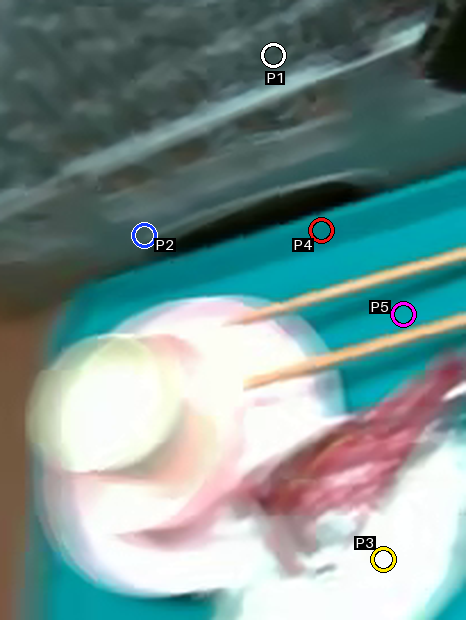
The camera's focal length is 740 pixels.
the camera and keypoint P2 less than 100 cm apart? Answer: yes
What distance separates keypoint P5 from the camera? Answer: about 42.9 cm
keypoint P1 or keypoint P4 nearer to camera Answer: keypoint P4
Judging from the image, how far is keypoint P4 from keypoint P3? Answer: about 21.1 cm
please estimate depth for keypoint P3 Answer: about 34.1 cm
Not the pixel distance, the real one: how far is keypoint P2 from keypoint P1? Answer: about 16.1 cm
